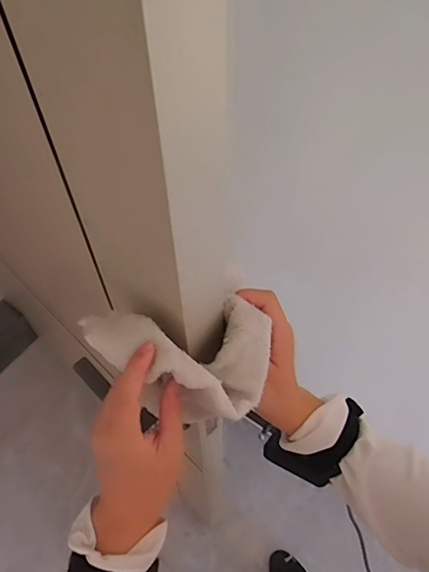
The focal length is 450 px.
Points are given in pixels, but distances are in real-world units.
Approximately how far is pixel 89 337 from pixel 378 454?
280 mm

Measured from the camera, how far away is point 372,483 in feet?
1.343

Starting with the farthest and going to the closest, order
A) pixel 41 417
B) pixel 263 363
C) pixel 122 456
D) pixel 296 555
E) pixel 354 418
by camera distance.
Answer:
pixel 41 417, pixel 296 555, pixel 354 418, pixel 263 363, pixel 122 456

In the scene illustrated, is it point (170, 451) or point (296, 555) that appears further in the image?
point (296, 555)

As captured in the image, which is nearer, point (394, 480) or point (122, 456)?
point (122, 456)

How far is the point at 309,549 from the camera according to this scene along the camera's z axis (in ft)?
4.353

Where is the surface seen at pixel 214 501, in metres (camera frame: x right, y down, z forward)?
(0.001, 0.679, 1.420)

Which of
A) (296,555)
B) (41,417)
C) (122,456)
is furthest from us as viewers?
(41,417)

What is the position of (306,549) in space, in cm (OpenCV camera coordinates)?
(27.1, 77.4, 132.9)

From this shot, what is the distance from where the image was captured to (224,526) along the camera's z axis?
4.533 feet

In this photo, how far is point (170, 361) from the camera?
1.105 ft

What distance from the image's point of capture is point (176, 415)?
1.170 ft

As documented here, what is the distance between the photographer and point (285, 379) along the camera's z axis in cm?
41.5

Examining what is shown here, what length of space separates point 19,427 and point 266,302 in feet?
4.968

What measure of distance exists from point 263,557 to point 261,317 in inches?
48.68

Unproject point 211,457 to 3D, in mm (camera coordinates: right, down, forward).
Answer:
(-11, 563, 1484)

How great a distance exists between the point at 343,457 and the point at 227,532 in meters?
1.130

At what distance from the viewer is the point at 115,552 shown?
348mm

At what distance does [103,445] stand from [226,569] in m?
1.212

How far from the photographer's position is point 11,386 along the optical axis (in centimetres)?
165.3

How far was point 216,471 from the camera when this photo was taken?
1458mm

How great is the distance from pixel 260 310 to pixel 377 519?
0.218 metres

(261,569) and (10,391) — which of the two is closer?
(261,569)
